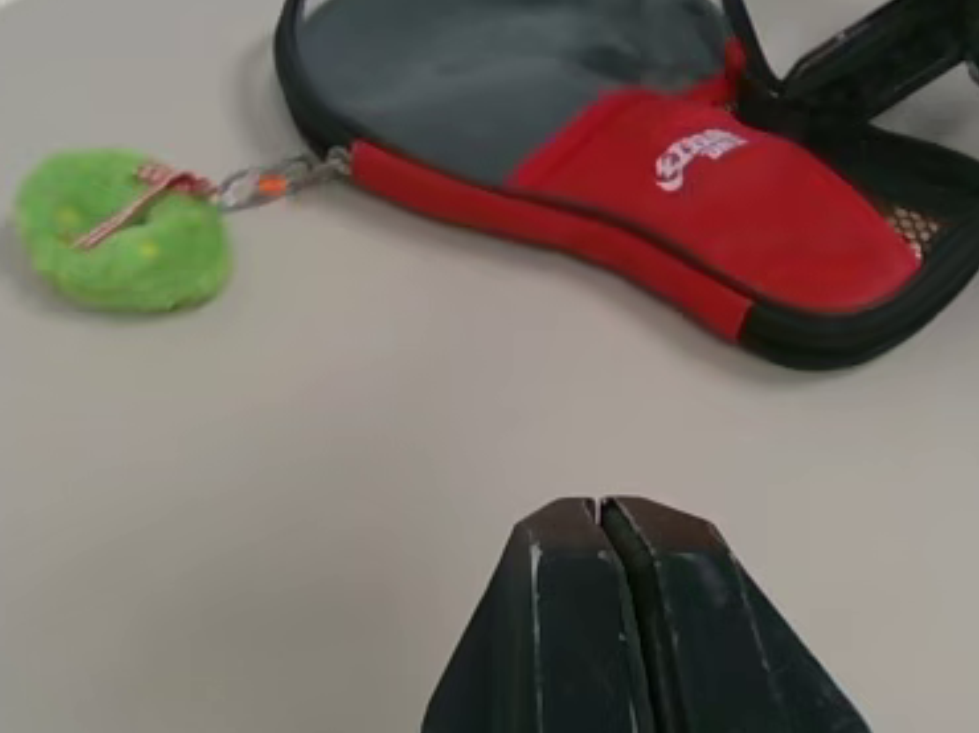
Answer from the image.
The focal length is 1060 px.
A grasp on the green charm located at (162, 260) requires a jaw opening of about 2.4 inches.
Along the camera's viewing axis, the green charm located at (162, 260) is 12.3 inches out.
